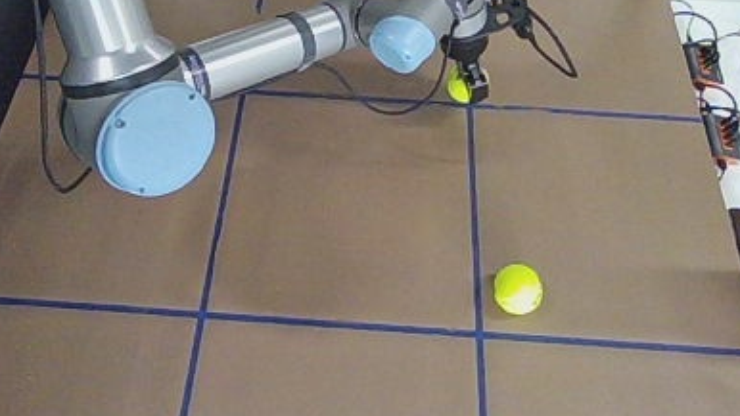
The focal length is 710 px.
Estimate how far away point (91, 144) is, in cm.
68.6
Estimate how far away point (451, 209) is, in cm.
112.2
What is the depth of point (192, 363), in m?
0.985
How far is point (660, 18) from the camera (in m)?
1.356
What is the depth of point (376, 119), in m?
1.224
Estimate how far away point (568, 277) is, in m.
1.057
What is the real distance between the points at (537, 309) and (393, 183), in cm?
29.0
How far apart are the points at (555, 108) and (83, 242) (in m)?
0.814
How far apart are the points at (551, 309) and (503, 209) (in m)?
0.169
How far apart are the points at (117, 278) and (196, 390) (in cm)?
20.9
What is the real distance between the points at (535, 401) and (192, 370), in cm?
47.0
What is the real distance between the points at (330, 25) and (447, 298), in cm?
43.1
